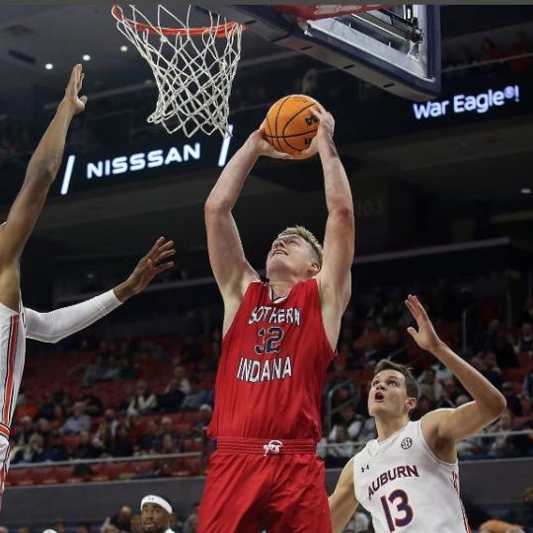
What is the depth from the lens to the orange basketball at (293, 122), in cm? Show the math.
Edges: (292, 94), (292, 157)
Physical size parallel to the image plane ≈ 29.1 cm
Apparent size = 157 − 94 = 63 px
Focal length ≈ 1220 px
Depth = focal length × physical size / apparent size = 1220 × 29.1 / 63 = 563.5 cm
